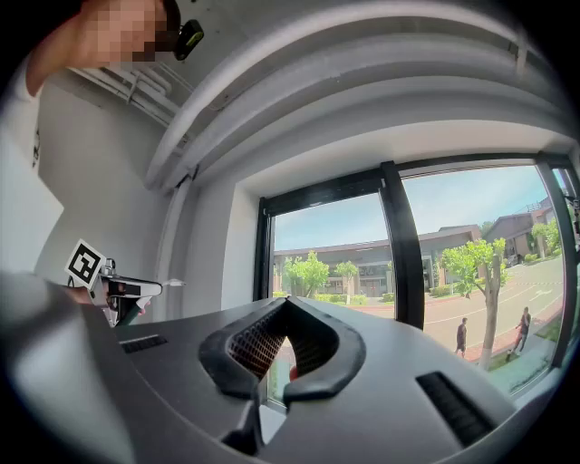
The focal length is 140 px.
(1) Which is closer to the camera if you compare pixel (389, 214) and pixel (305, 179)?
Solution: pixel (389, 214)
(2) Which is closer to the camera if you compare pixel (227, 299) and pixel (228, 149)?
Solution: pixel (227, 299)
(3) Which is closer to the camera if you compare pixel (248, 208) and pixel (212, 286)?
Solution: pixel (212, 286)
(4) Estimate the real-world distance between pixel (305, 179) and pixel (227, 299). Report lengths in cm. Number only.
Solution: 88.5
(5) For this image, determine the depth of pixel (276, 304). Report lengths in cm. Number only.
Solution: 9.5
